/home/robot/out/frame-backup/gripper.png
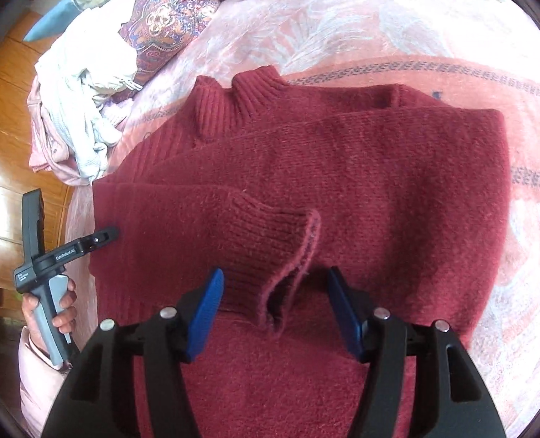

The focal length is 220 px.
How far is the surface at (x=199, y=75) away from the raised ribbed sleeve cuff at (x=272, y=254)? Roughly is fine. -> 9 inches
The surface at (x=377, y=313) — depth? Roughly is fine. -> 3 inches
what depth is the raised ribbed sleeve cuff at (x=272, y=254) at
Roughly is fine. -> 5 inches
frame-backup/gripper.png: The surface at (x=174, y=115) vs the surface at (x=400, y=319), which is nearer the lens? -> the surface at (x=400, y=319)
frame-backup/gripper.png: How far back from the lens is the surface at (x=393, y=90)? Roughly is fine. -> 5 inches
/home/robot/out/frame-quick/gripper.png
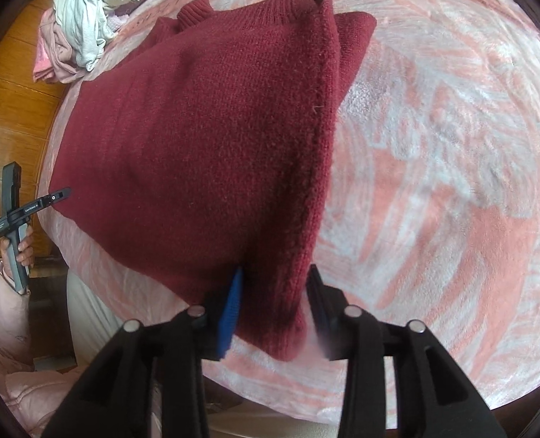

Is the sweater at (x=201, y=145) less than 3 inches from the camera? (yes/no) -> no
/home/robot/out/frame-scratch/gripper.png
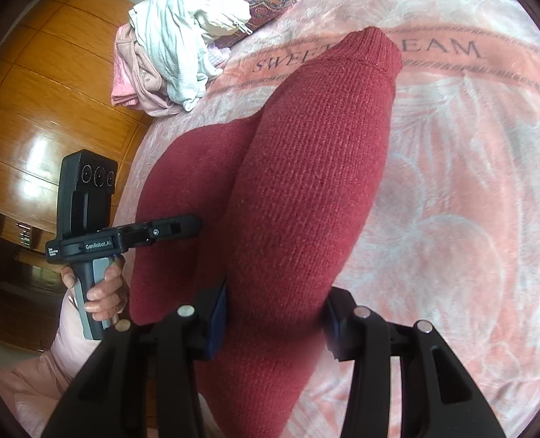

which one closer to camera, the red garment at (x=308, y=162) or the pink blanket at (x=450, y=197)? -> the red garment
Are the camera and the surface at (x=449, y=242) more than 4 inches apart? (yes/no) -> yes
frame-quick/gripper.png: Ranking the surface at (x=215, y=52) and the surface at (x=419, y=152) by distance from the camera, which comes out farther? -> the surface at (x=215, y=52)
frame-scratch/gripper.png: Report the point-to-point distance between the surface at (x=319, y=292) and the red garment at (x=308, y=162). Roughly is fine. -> 2 inches
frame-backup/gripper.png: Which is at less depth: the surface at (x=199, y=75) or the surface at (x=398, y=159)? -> the surface at (x=398, y=159)
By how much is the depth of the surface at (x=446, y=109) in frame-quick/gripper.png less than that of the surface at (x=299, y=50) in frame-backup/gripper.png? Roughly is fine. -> 4 inches
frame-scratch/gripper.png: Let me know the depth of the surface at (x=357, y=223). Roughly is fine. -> 4 inches
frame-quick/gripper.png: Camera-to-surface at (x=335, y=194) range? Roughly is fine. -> 5 inches
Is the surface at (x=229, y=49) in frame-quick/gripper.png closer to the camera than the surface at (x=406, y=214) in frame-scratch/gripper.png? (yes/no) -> yes
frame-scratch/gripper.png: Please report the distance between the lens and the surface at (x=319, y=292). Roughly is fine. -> 4 inches
